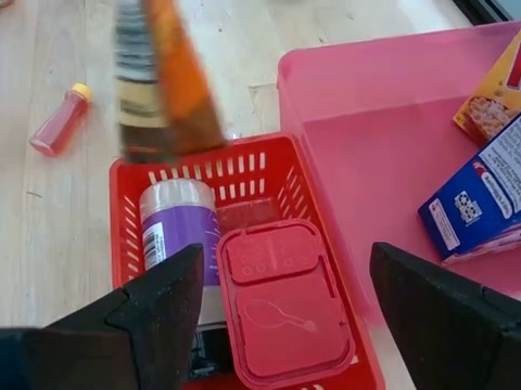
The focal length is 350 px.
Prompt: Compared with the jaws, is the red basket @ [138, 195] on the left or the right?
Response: Left.

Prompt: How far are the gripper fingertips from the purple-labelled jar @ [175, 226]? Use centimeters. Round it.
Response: About 10 cm.

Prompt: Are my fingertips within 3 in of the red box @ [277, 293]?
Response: Yep.

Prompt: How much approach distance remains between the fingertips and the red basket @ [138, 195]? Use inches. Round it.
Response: About 4 in.

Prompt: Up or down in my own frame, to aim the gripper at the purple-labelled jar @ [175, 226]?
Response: Down.

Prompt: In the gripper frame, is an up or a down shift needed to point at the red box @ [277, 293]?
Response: Down.

